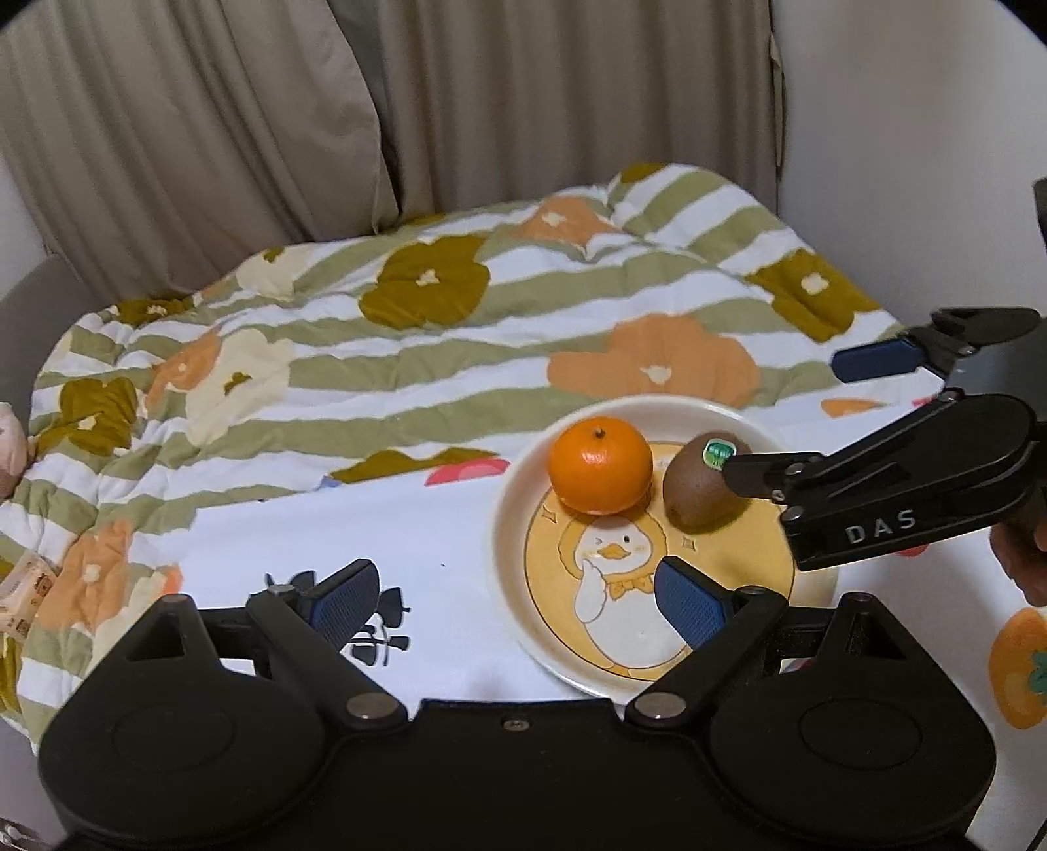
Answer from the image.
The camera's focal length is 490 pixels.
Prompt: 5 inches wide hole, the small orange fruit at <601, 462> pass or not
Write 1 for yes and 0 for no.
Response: 1

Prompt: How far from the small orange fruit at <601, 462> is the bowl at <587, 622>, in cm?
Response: Approximately 8.7 centimetres.

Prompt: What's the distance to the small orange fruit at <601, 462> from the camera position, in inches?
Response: Approximately 10.5 inches.

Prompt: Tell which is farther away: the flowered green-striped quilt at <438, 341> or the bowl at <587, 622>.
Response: The flowered green-striped quilt.

